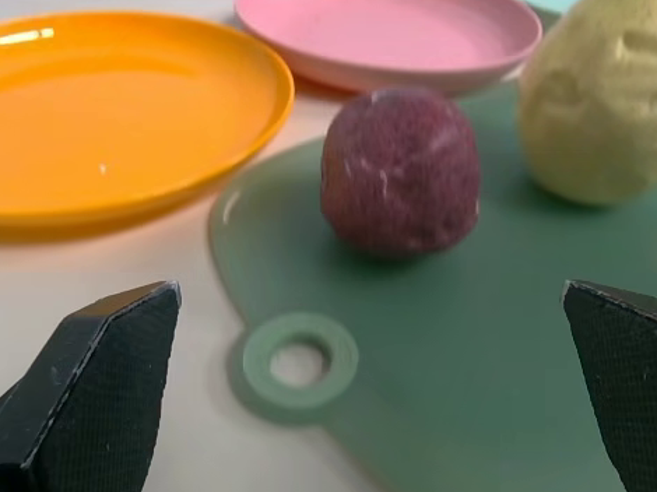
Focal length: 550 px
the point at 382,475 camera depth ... 0.14 m.
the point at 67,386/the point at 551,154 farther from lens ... The point at 551,154.
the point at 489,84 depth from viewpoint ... 0.32 m.
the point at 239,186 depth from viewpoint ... 0.23 m.
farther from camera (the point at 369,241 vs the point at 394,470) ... The point at 369,241.
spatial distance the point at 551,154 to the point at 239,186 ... 0.12 m.
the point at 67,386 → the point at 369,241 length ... 0.12 m.
